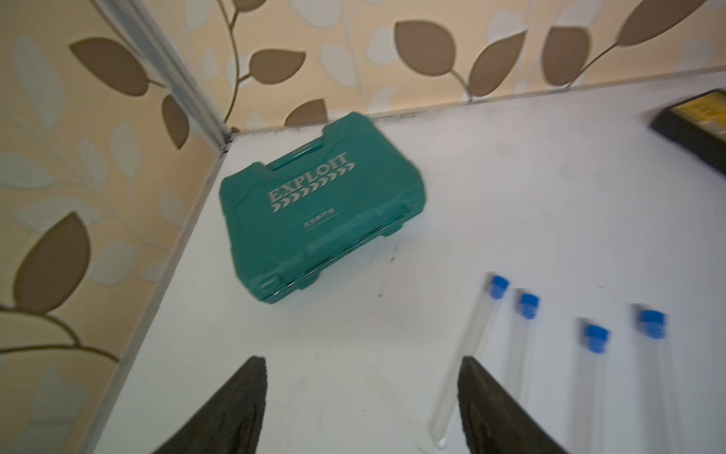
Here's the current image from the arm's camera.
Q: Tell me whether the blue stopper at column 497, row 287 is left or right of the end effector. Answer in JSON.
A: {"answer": "right"}
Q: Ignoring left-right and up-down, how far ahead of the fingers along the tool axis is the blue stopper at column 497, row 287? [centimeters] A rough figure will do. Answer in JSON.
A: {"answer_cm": 15}
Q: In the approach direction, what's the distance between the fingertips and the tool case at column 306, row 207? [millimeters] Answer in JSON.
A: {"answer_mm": 224}
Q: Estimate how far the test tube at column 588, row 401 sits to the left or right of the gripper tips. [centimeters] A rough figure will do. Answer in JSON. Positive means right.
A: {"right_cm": 19}
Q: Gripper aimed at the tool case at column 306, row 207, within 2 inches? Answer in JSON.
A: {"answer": false}
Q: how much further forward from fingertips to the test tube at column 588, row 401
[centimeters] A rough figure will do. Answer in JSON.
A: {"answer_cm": 7}
